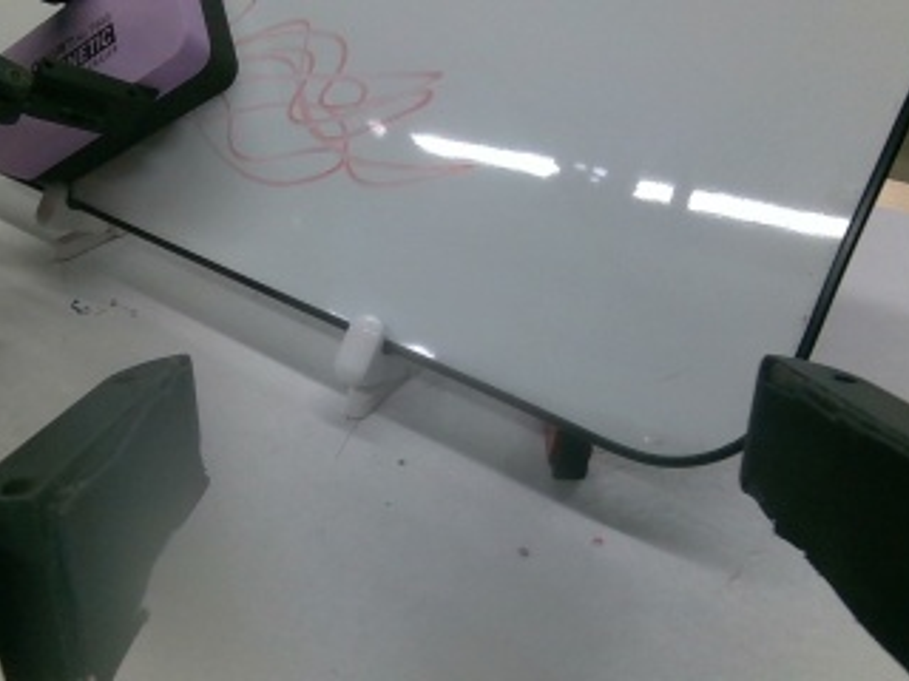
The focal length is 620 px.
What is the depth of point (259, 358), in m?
0.23
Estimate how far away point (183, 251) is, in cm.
23.7
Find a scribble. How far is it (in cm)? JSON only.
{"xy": [296, 126], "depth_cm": 22.0}
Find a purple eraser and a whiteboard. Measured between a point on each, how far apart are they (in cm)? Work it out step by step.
Purple eraser: pixel (132, 38), depth: about 22.3 cm
Whiteboard: pixel (549, 180), depth: about 18.0 cm
Gap in the image plane: about 15.5 cm
Depth gap = 22.3 - 18.0 = 4.3 cm
Distance = sqrt(gap in the image plane^2 + depth gap^2) = sqrt(15.5^2 + 4.3^2) = 16.1 cm
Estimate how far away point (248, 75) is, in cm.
23.1
